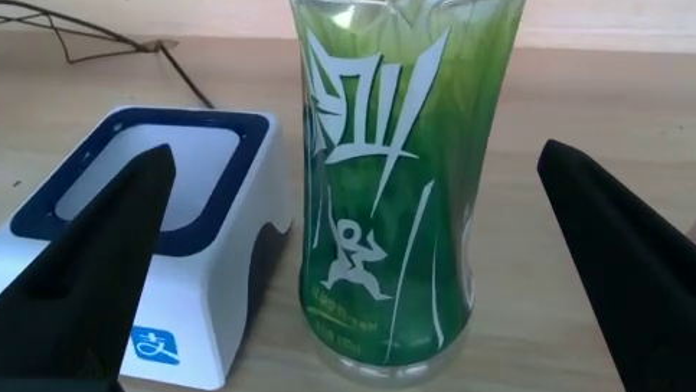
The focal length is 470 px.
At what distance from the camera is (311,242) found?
162 millimetres

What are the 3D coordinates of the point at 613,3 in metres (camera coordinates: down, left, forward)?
(-0.178, -0.245, 0.444)

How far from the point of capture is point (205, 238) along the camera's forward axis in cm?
16.9

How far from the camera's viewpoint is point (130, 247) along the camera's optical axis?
92mm

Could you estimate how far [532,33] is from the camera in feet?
1.564

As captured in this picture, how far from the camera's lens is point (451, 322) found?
0.563 feet

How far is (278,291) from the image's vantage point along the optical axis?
0.749 feet

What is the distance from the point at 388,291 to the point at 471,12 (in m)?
0.088

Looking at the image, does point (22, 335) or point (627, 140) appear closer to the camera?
point (22, 335)

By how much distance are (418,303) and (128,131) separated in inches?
6.28

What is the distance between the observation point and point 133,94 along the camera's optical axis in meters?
0.427

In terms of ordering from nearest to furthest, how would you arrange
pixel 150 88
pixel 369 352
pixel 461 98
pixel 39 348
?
1. pixel 39 348
2. pixel 461 98
3. pixel 369 352
4. pixel 150 88

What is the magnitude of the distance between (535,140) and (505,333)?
17.4cm

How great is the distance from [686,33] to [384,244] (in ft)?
1.503

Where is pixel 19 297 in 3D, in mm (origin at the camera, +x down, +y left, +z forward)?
(16, 51, 72)

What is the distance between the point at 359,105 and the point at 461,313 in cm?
9.7

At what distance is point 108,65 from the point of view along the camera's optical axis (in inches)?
19.21

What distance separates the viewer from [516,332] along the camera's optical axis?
21.1cm

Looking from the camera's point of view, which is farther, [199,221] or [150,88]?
[150,88]

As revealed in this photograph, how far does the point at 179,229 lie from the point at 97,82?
1.171 feet

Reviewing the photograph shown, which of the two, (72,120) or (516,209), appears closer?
(516,209)

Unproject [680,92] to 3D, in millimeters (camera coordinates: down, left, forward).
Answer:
(-83, -265, 388)

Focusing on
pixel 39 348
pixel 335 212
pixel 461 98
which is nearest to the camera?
pixel 39 348
